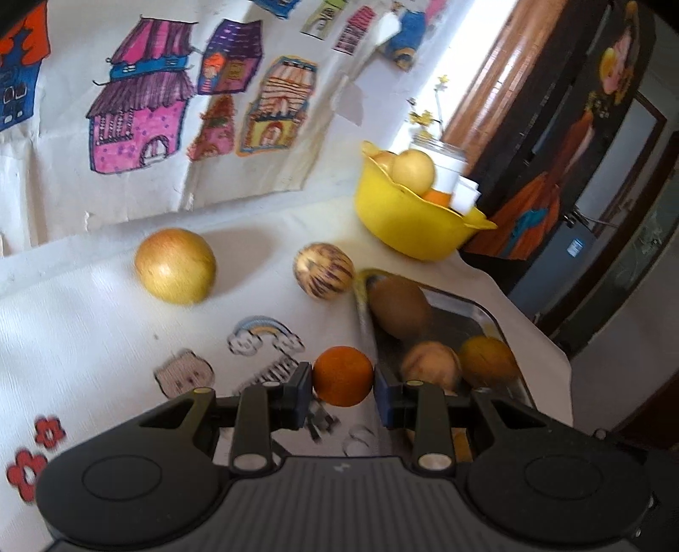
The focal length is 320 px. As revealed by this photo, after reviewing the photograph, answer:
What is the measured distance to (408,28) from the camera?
11.49 inches

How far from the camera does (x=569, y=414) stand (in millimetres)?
328

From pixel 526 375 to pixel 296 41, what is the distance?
45.1 cm

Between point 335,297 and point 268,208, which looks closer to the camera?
point 335,297

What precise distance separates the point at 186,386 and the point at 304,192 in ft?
0.999

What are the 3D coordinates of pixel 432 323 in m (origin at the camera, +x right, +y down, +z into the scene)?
(0.099, 0.032, 0.335)

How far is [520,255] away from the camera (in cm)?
112.0

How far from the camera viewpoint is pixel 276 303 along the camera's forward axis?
259mm

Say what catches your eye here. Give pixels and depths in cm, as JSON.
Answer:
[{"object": "small orange", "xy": [343, 375], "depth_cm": 13.4}, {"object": "metal tray", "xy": [479, 314], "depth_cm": 38.0}, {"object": "printed tablecloth", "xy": [85, 331], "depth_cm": 15.5}]

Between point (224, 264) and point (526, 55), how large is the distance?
54.8 cm

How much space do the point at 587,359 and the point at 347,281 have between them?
1.530 meters

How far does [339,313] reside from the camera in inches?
11.23

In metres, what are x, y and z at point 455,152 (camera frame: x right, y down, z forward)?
(0.143, -0.180, 0.352)

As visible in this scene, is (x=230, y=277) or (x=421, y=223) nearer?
(x=230, y=277)

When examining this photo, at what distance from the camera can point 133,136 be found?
6.26 inches

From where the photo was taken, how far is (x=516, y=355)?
0.374 metres

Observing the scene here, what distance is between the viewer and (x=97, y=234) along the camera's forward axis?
18.1 centimetres

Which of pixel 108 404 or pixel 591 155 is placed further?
pixel 591 155
